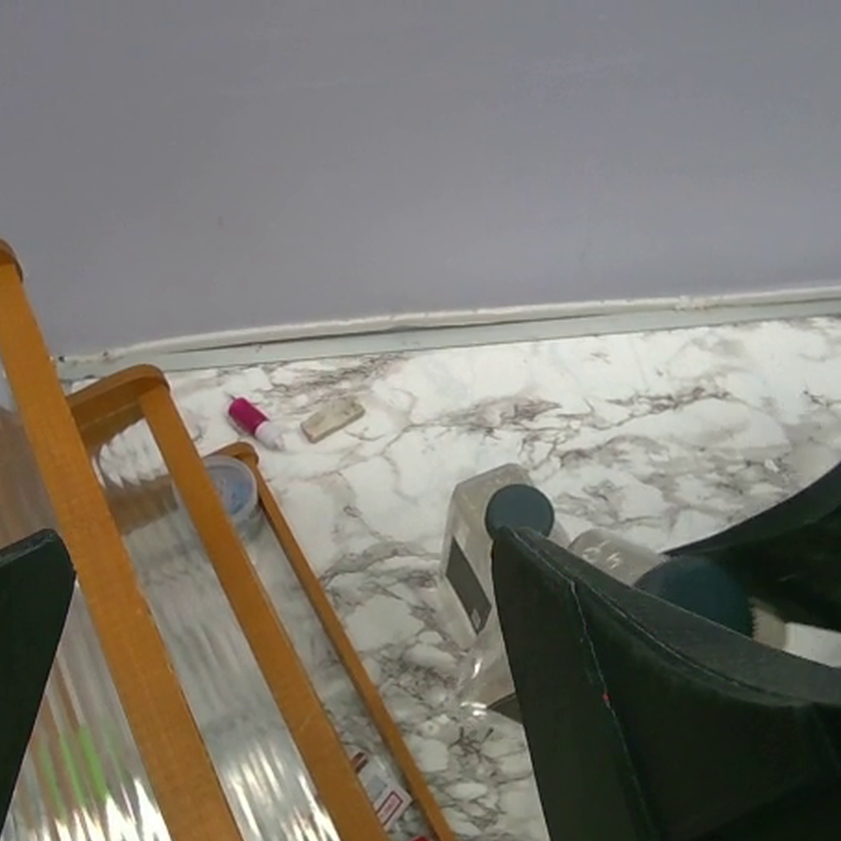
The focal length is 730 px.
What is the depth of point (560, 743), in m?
0.111
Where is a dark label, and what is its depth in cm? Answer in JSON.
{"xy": [459, 572], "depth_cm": 46.3}
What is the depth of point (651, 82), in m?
0.492
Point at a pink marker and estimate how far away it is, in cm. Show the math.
Pixel: (244, 414)
Edges: (231, 403), (283, 447)
Size in the image = √((283 − 231)² + (447 − 403)²) = 68 px
True size ≈ 6.0 cm
Depth = focal length × true size ÷ size in the image = 730 × 6.0 ÷ 68 = 64.4 cm
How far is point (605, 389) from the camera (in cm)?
62.6
